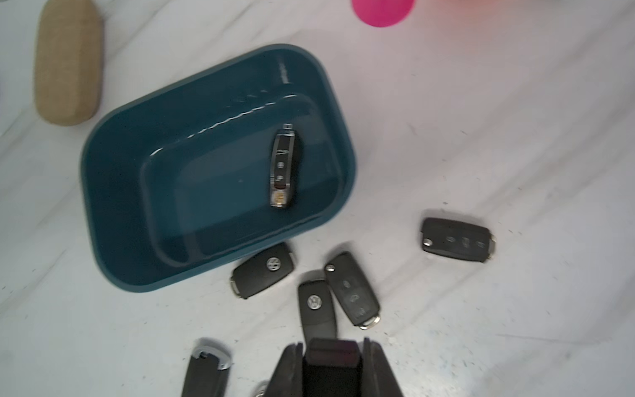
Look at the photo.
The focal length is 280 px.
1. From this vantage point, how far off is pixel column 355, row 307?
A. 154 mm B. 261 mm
B.
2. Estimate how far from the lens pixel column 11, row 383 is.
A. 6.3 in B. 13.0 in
B.
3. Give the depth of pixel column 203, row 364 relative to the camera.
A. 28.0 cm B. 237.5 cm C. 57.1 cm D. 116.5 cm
A.
